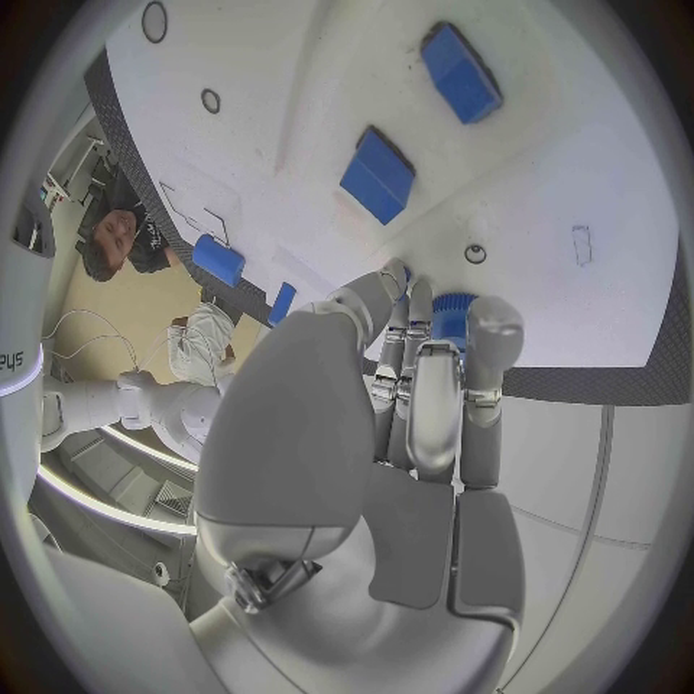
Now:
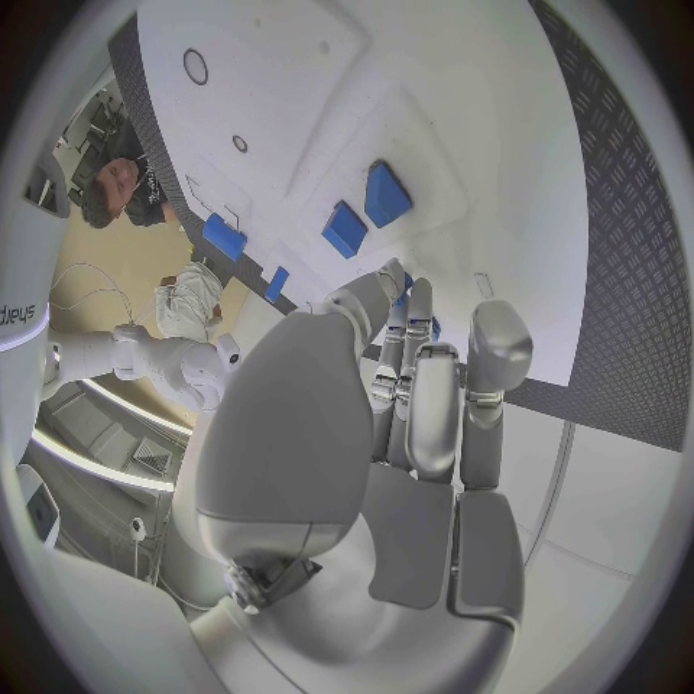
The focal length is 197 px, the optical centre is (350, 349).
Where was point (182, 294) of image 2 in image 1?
[194, 335]
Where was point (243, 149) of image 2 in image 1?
[216, 109]
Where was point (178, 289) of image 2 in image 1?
[189, 331]
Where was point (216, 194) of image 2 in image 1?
[196, 198]
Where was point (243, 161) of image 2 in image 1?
[219, 130]
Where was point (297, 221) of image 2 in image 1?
[298, 206]
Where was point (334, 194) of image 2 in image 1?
[352, 129]
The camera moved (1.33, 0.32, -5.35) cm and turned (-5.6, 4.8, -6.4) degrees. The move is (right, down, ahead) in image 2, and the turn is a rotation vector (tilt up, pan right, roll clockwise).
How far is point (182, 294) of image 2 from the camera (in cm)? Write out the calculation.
In image 1: (194, 335)
Lens distortion: too large to triangulate
Estimated depth ≈ 97.3 cm
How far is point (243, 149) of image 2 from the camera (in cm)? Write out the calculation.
In image 1: (216, 109)
Lens distortion: too large to triangulate
Estimated depth ≈ 9.3 cm
